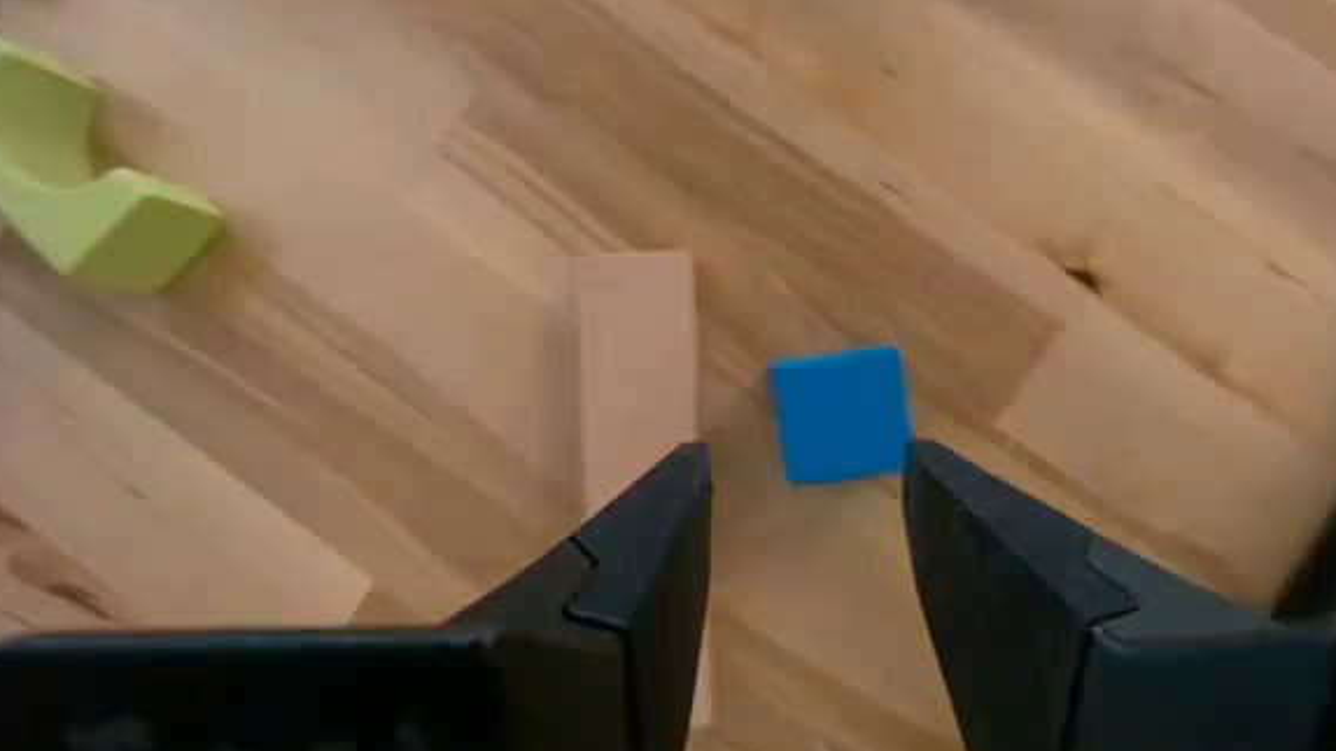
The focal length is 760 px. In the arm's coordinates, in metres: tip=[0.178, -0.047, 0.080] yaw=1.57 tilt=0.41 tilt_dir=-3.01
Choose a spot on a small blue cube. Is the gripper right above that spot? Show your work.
Small blue cube: at (835, 416)
Going straight down, the gripper lands at: (800, 434)
Error right in the image ≈ 0.009 m
Error up in the image ≈ 0.005 m
Image right, in the arm's axes = (cos(yaw), sin(yaw)) = (cos(1.57), sin(1.57)) = (0.001, 1.000)
Image up, in the arm's axes = (-sin(yaw), cos(yaw)) = (-1.000, 0.001)
Move = error right · image right + error up · image up = 0.009 · (0.001, 1.000) + 0.005 · (-1.000, 0.001) = (-0.005, 0.009) m
Goal = tip + move = (0.178, -0.047) + (-0.005, 0.009) = (0.173, -0.038) m
Length of the move = √((-0.005)² + 0.009²) = 0.010 m
Lined up (within 0.02 m)? 0.010 < 0.02, so yes
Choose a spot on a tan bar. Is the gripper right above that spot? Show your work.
Tan bar: at (633, 388)
Going straight down, the gripper lands at: (800, 434)
Error right in the image ≈ -0.047 m
Error up in the image ≈ 0.011 m
Image right, in the arm's axes = (cos(yaw), sin(yaw)) = (cos(1.57), sin(1.57)) = (0.001, 1.000)
Image up, in the arm's axes = (-sin(yaw), cos(yaw)) = (-1.000, 0.001)
Move = error right · image right + error up · image up = -0.047 · (0.001, 1.000) + 0.011 · (-1.000, 0.001) = (-0.011, -0.047) m
Goal = tip + move = (0.178, -0.047) + (-0.011, -0.047) = (0.167, -0.094) m
Length of the move = √((-0.011)² + (-0.047)²) = 0.048 m
Lined up (within 0.02 m)? 0.048 ≥ 0.02, so no
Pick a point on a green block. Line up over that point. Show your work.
Green block: at (89, 187)
Going straight down, the gripper lands at: (800, 434)
Error right in the image ≈ -0.173 m
Error up in the image ≈ 0.061 m
Image right, in the arm's axes = (cos(yaw), sin(yaw)) = (cos(1.57), sin(1.57)) = (0.001, 1.000)
Image up, in the arm's axes = (-sin(yaw), cos(yaw)) = (-1.000, 0.001)
Move = error right · image right + error up · image up = -0.173 · (0.001, 1.000) + 0.061 · (-1.000, 0.001) = (-0.061, -0.173) m
Goal = tip + move = (0.178, -0.047) + (-0.061, -0.173) = (0.117, -0.220) m
Length of the move = √((-0.061)² + (-0.173)²) = 0.183 m
Lined up already (within 0.02 m)? 0.183 ≥ 0.02, so no
